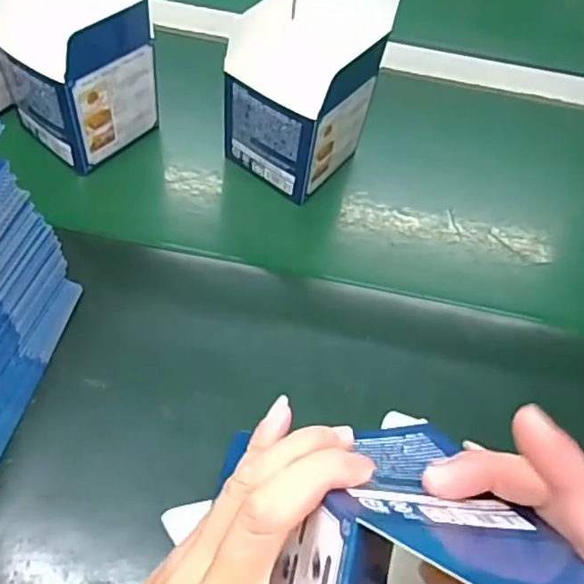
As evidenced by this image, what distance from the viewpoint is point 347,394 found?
0.423 meters

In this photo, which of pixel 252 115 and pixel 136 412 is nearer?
pixel 136 412

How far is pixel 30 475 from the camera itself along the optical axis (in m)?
0.377

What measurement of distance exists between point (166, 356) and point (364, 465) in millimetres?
227

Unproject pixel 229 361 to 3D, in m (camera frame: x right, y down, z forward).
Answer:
(-0.042, 0.047, 0.425)

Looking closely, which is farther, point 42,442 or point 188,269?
point 188,269

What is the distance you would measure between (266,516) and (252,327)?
24.2cm

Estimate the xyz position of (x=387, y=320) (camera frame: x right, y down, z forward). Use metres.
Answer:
(0.067, 0.019, 0.447)

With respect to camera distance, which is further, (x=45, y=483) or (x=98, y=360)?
(x=98, y=360)

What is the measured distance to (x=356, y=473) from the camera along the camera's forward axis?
0.221 metres

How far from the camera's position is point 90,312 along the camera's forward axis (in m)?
0.426

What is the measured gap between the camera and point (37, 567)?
1.168 ft

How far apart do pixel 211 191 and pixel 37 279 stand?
0.165 metres

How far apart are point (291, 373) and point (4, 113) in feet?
1.042

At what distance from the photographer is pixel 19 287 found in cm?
37.0

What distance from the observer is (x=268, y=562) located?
19.8cm

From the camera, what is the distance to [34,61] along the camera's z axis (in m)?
0.424

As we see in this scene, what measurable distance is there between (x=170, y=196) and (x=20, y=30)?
203mm

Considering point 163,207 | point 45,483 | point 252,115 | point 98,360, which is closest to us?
point 45,483

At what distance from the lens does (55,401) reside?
39.9 centimetres

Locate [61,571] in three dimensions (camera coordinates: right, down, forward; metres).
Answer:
(-0.130, 0.157, 0.357)

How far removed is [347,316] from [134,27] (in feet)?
0.831

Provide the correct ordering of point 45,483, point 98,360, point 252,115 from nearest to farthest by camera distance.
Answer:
point 45,483 → point 98,360 → point 252,115
